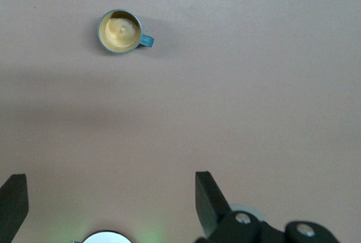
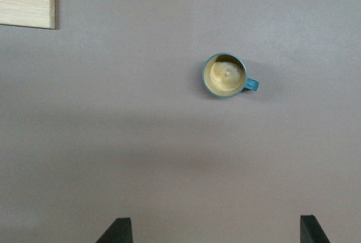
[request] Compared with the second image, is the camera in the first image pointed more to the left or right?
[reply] right
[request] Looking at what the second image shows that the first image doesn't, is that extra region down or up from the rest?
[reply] up
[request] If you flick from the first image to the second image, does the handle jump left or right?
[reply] right
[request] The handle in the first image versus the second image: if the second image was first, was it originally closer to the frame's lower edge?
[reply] yes
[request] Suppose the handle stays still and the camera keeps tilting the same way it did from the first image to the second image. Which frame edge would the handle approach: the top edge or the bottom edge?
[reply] the bottom edge
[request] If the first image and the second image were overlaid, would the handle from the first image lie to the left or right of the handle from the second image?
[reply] left
